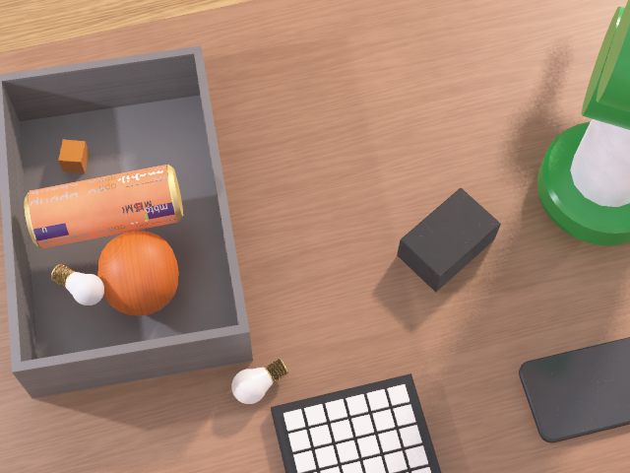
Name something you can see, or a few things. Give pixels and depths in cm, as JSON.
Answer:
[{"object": "bulb", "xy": [257, 381], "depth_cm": 91.3}, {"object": "box", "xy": [448, 239], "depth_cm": 96.8}]

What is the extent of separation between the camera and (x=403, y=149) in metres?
1.052

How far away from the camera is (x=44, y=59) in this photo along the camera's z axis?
1.091m

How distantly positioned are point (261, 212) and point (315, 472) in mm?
264

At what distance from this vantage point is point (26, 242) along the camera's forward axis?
0.981 metres

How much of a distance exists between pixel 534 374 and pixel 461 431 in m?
0.085

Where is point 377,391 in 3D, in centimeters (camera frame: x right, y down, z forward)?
(5.5, 13.8, 92.4)

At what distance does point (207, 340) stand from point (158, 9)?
1225 millimetres

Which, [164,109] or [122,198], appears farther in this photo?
[164,109]

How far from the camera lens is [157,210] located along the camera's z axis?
0.922 meters

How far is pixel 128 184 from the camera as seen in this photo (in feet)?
3.021

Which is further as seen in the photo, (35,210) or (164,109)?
(164,109)

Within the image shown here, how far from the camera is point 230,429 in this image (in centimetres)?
92.4

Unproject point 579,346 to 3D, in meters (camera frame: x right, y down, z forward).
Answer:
(0.245, 0.102, 0.963)

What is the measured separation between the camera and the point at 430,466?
898 millimetres

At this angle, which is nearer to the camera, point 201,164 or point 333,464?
point 333,464

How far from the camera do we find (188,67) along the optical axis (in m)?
1.026

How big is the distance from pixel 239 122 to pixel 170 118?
0.070 metres
